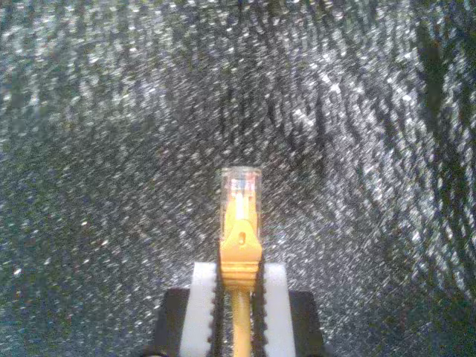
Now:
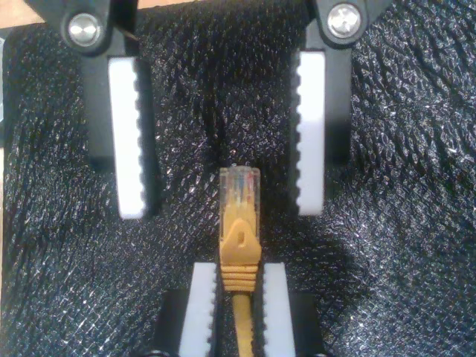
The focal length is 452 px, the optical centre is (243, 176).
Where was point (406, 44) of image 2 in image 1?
out of view
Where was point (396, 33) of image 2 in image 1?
out of view
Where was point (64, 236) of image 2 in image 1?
out of view
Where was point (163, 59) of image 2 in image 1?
out of view
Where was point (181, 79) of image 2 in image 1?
out of view
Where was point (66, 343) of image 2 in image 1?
out of view
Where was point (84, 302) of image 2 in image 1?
out of view
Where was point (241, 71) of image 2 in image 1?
out of view
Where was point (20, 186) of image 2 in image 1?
out of view
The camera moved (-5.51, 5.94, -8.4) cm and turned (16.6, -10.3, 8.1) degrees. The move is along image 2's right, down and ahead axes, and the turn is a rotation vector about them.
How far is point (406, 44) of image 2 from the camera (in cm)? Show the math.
Same point in image 1: out of view, so can't triangulate
Estimated depth ≈ 37.9 cm
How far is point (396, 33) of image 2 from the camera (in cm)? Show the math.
Same point in image 1: out of view, so can't triangulate
Estimated depth ≈ 38.2 cm
